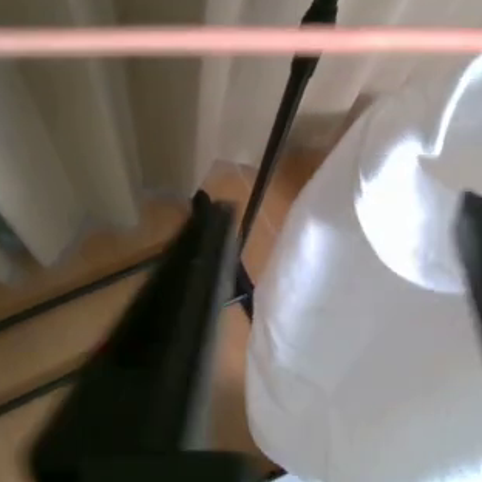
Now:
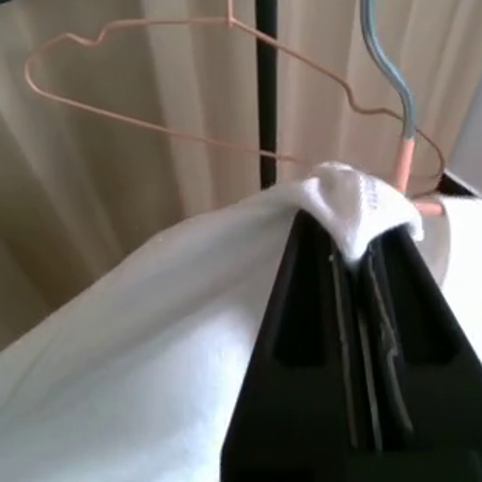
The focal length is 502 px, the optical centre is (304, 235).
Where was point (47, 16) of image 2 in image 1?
out of view
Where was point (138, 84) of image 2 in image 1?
out of view
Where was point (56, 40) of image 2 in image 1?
out of view
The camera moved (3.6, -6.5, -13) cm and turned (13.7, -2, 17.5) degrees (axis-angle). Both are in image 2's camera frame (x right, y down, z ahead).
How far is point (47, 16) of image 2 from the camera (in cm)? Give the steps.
Match in image 1: out of view, so can't triangulate
Estimated depth ≈ 50.6 cm
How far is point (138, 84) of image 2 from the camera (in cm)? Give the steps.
Match in image 1: out of view, so can't triangulate
Estimated depth ≈ 64.0 cm
